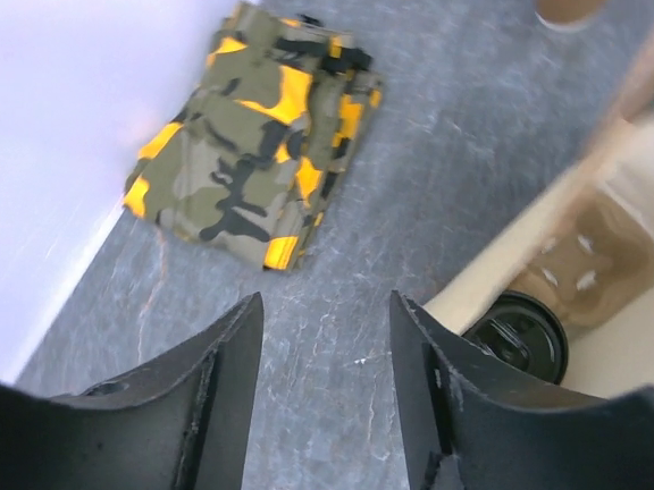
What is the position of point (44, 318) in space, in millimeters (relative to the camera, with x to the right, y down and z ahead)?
(-393, 102, 616)

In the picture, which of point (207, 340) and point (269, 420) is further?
point (269, 420)

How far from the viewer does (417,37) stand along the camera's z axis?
520 millimetres

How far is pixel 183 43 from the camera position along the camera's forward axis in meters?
0.562

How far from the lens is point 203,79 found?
0.561 metres

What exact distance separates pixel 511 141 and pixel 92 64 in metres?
0.461

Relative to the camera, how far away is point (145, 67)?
53.8 centimetres

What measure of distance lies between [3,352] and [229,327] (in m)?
0.652

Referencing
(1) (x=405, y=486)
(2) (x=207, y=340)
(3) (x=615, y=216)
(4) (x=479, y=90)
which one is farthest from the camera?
(4) (x=479, y=90)

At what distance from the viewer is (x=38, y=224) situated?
1.763 ft

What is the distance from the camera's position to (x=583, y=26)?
0.463m

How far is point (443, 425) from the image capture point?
0.080 m

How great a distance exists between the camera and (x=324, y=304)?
0.500m

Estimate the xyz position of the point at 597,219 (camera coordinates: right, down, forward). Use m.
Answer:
(0.232, -0.022, 0.377)

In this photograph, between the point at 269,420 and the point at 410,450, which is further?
the point at 269,420

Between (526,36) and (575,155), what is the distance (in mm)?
146

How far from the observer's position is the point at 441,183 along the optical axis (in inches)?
18.95

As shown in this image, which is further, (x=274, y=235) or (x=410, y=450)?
(x=274, y=235)

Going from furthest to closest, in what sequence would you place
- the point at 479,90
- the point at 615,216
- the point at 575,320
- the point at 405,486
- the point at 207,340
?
the point at 479,90
the point at 405,486
the point at 575,320
the point at 615,216
the point at 207,340

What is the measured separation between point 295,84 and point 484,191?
0.240 metres

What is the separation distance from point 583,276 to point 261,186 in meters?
0.334

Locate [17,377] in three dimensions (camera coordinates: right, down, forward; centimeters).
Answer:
(-43.8, 18.7, 62.5)
